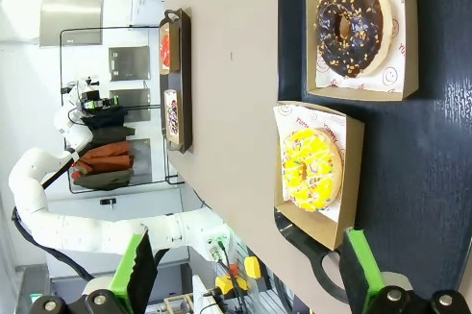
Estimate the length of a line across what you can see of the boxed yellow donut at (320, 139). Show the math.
Actual size: about 15.2 cm
Opposite edges: (318, 106), (318, 241)
Apparent size = 241 - 106 = 135 px
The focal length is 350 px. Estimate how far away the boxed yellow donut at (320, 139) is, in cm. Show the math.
Distance from the camera = focal length * actual size / apparent size = 350 * 15.2 / 135 = 39.4 cm
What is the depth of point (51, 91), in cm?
365.8
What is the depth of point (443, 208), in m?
0.257
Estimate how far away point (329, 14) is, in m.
0.315
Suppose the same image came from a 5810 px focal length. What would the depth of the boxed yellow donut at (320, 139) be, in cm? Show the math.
Distance from the camera = focal length * actual size / apparent size = 5810 * 15.2 / 135 = 654.2 cm
